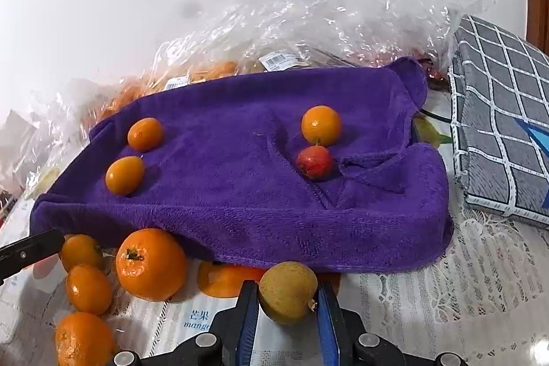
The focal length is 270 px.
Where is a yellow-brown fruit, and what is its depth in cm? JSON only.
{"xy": [287, 292], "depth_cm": 10.6}
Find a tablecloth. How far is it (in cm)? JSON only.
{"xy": [480, 294], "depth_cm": 11.3}
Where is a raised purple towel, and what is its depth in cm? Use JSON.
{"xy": [238, 184], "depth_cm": 19.6}
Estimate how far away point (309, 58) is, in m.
0.281
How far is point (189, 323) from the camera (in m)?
0.134
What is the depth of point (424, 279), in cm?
12.8
